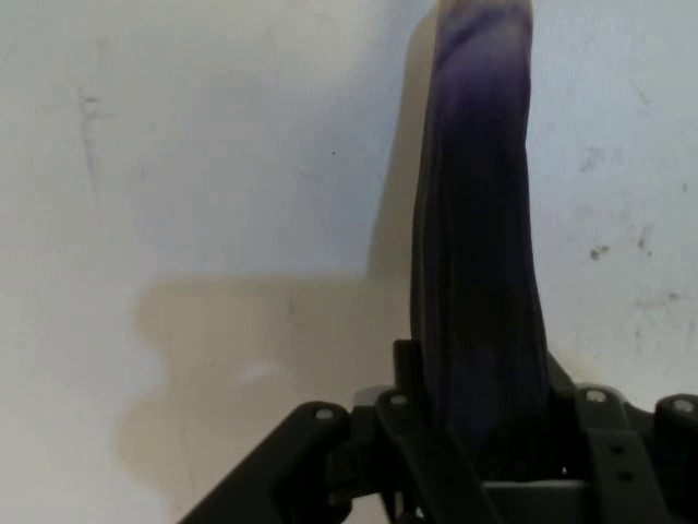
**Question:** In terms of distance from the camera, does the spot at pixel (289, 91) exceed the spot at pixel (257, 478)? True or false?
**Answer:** true

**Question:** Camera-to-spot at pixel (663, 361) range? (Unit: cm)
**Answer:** 23.9

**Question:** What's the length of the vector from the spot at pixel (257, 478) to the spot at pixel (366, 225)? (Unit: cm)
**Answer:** 13.8

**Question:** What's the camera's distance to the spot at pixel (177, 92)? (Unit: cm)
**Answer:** 23.8

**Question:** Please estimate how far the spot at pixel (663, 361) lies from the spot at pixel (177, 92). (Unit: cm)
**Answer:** 20.0

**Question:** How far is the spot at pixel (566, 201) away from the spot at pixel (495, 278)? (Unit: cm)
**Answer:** 9.3

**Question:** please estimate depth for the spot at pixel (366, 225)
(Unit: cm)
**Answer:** 23.9

